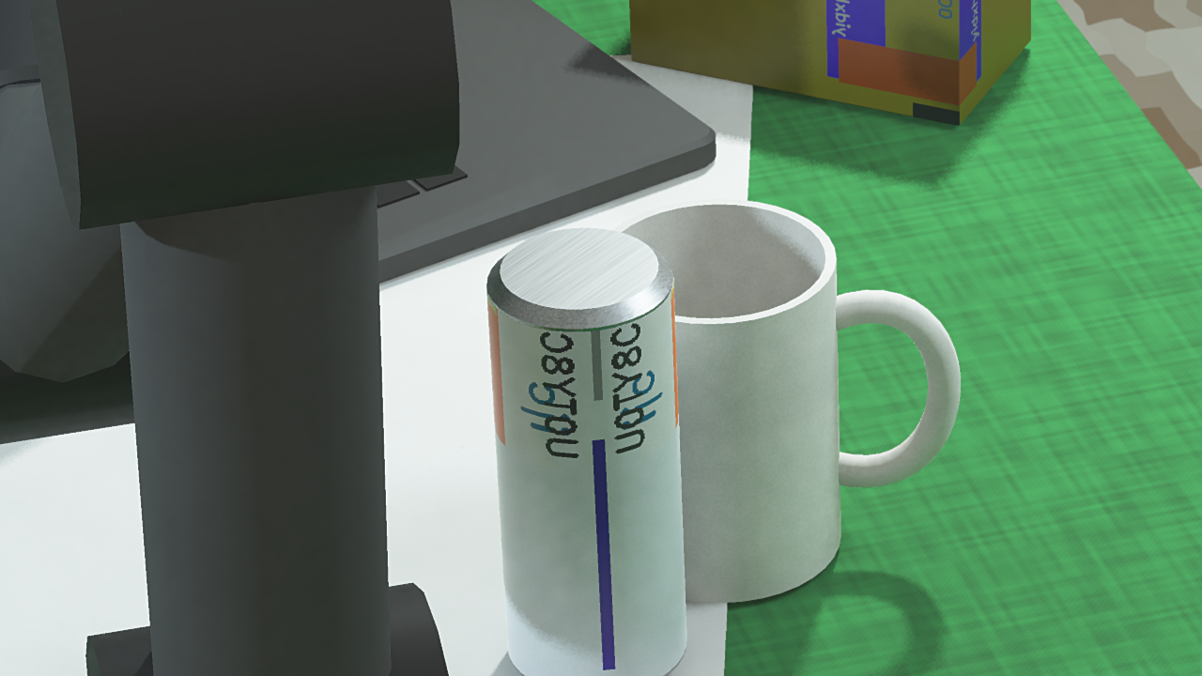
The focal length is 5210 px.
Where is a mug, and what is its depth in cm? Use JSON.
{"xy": [774, 392], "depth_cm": 153.1}
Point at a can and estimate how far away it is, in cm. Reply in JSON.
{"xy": [588, 454], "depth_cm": 147.5}
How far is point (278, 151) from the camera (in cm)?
113.1
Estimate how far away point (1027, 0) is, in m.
1.845
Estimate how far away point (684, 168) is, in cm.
178.2
